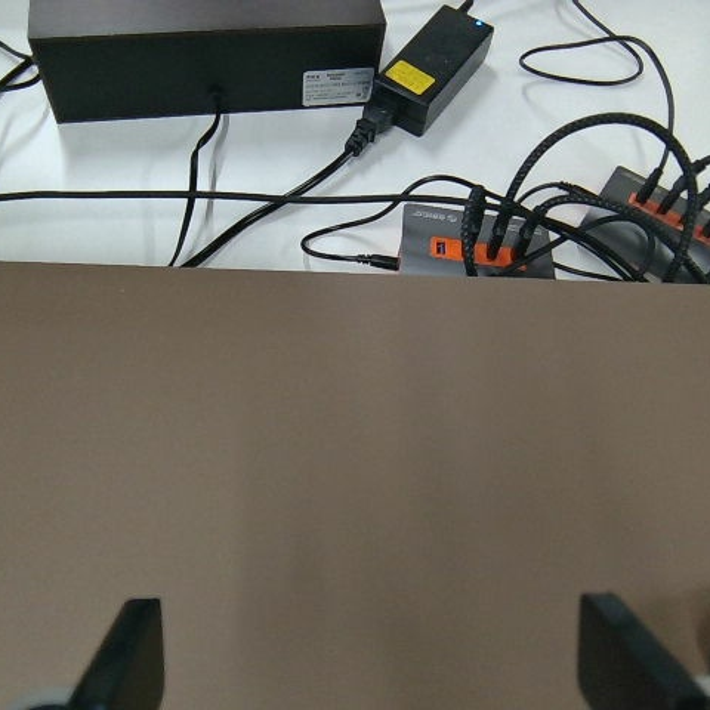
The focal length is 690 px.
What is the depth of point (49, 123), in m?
0.478
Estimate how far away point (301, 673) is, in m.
0.258
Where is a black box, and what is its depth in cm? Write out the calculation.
Location: (114, 58)
Opposite edges: (37, 61), (377, 61)
Size in pixels = 377 - 37 = 340 px
Real size ≈ 22.0 cm
Depth = focal length × real size / size in pixels = 690 × 22.0 / 340 = 44.6 cm
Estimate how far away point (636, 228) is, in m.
0.425
